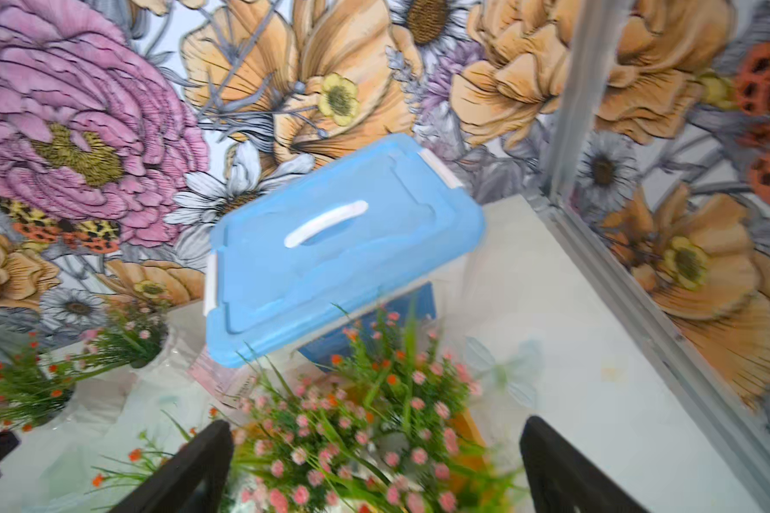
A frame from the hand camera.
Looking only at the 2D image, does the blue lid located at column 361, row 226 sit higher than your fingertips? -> Yes
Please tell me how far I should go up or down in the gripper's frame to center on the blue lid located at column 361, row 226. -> Down by 24 mm
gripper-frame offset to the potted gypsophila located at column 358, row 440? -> Left by 13 mm / down by 144 mm / forward by 95 mm
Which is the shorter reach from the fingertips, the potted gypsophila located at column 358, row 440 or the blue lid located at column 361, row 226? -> The potted gypsophila
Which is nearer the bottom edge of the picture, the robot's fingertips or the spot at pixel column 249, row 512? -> The spot at pixel column 249, row 512
